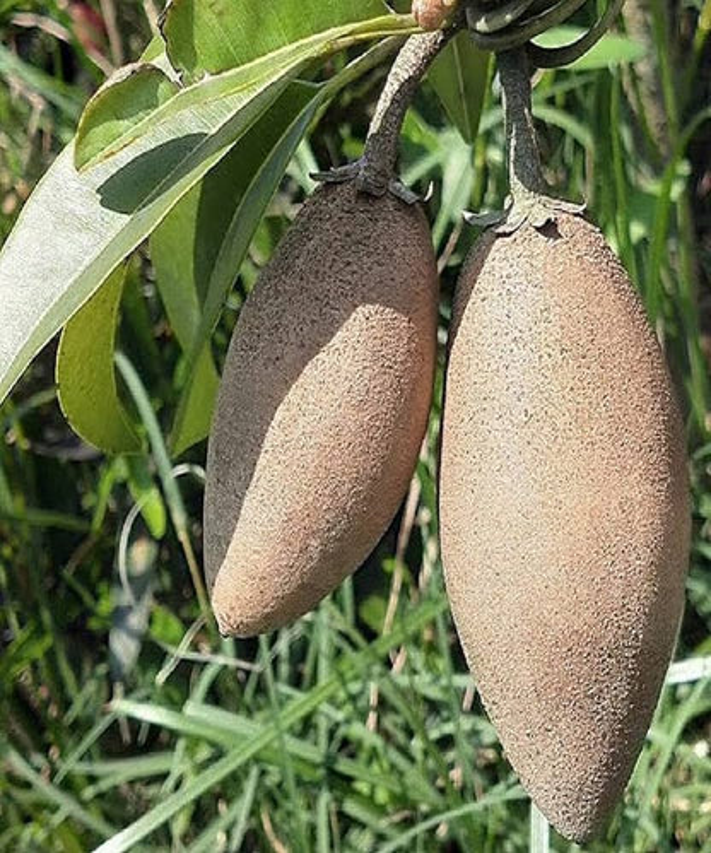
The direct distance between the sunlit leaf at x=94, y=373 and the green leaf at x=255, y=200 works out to 5.4 cm.
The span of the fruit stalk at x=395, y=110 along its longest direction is 2.6 cm.
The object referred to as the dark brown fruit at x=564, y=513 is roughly 8.7 cm long.
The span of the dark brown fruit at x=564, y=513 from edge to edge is 3.6 cm.
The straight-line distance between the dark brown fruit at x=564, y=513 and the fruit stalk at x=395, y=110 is 7.2 cm.
